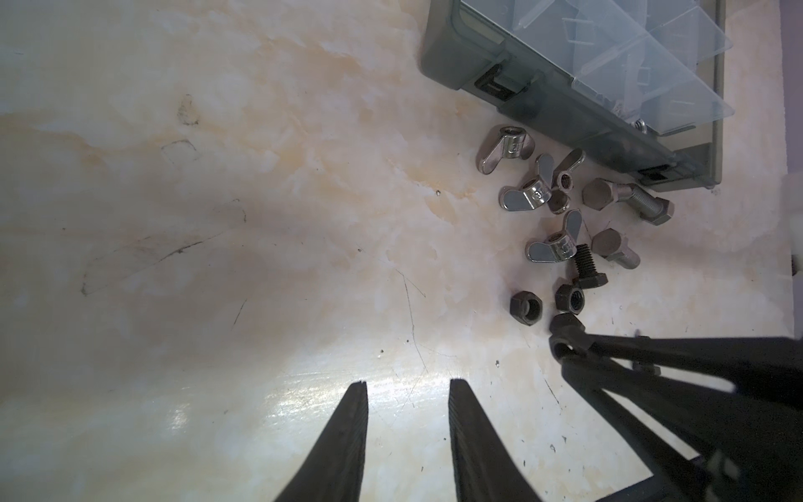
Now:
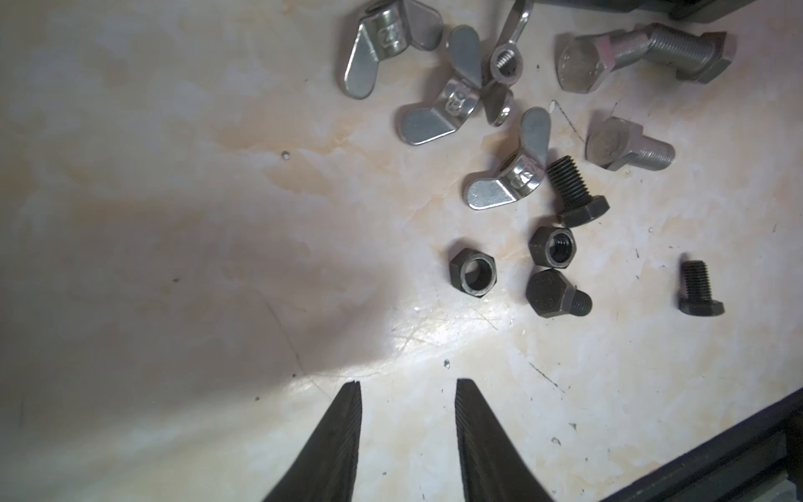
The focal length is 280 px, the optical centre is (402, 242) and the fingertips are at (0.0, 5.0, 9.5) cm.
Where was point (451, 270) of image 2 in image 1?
[512, 299]
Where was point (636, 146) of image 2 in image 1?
[623, 249]
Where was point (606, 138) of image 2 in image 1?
[606, 240]
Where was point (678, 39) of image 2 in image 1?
[645, 196]
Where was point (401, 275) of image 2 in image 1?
[483, 291]
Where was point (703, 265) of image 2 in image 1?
[648, 340]
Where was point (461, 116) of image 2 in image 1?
[537, 202]
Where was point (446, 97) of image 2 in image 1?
[533, 189]
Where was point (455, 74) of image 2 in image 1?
[540, 178]
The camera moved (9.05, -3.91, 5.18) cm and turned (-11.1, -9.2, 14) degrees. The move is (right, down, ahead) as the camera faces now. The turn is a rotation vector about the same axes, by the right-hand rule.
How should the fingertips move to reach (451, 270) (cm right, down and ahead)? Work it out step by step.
Match in image 1: (512, 299)
Lens distortion: small
Corrected for the turn = (512, 299) rotated by (11.1, 9.2, -14) degrees = (571, 211)
Parallax in x = 571 - 451 = 120 px
Pixels from centre = 571 - 402 = 169 px
Depth = (focal length * move right - pixels from centre * move ahead) / parallax = (280 * 9.05 - 169 * 5.18) / 120 = (2534 - 875.42) / 120 = 1658.58 / 120 = 13.8 cm
Right of the camera = (x - centre x) * depth / focal length = (451 - 402) * 13.8 / 280 = 2.4 cm
Down from the camera = (y - centre y) * depth / focal length = (270 - 242) * 13.8 / 280 = 1.4 cm
Offset = (right, down, depth) - fingertips = (2.4, 1.4, 13.8) - (0.0, 5.0, 9.5) = (2.4, -3.6, 4.3) cm
Would closing now pinch that exact spot? no
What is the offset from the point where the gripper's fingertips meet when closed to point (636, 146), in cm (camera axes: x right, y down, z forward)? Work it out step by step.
Match in image 1: (623, 249)
Lens distortion: small
Corrected for the turn = (623, 249) rotated by (11.1, 9.2, -14) degrees = (704, 120)
Parallax in x = 704 - 636 = 68 px
Pixels from centre = 704 - 402 = 302 px
Depth = (focal length * move right - pixels from centre * move ahead) / parallax = (280 * 9.05 - 302 * 5.18) / 68 = (2534 - 1564.36) / 68 = 969.64 / 68 = 14.3 cm
Right of the camera: about 11.9 cm
Down from the camera: about -4.6 cm
Offset = (right, down, depth) - fingertips = (11.9, -4.6, 14.3) - (0.0, 5.0, 9.5) = (11.9, -9.6, 4.8) cm
Would closing now pinch that exact spot? no
